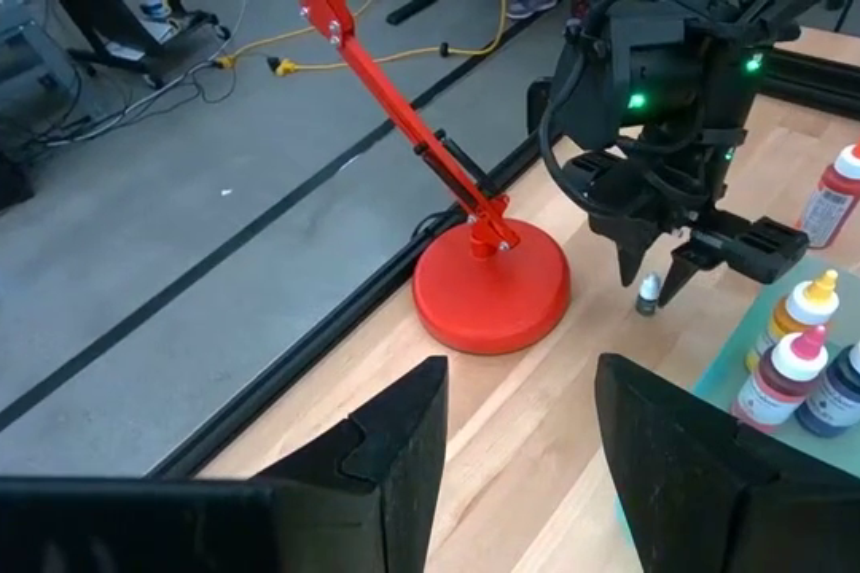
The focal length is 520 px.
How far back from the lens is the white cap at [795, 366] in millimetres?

319 mm

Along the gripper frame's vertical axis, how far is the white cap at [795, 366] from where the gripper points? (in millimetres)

98 mm down

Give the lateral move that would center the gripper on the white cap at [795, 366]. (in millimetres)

195 mm right

